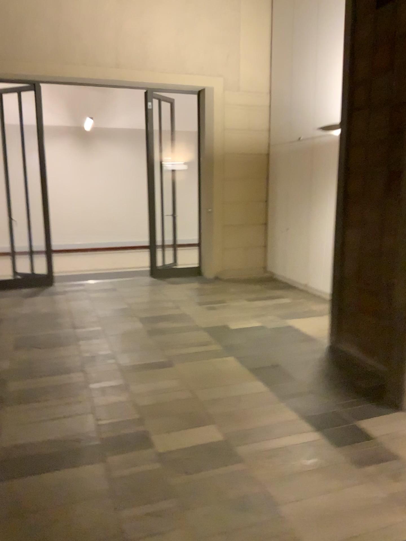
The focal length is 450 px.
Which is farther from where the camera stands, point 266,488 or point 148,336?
point 148,336

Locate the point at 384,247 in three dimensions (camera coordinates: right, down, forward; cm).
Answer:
(148, -14, 366)

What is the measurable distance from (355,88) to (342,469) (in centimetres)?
311

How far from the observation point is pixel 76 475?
8.14 feet

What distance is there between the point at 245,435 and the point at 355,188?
2370 mm

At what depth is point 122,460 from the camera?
2.62m

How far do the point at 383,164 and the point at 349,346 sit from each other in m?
1.68

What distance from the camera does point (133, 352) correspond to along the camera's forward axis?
4.28m

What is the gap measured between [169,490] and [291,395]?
4.49 ft

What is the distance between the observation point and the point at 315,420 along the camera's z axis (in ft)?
10.0

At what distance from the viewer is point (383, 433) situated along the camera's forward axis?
290cm

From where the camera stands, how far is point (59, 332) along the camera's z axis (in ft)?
16.0

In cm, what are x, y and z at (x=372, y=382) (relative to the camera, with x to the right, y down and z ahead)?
(136, 94, 362)

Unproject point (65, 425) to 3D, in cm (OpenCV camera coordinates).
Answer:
(-91, 107, 302)

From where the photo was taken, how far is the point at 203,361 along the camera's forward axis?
408 cm

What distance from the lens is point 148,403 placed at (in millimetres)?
3299

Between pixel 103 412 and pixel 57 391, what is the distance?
1.79 ft

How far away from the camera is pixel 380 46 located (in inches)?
144

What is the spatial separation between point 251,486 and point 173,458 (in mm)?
495
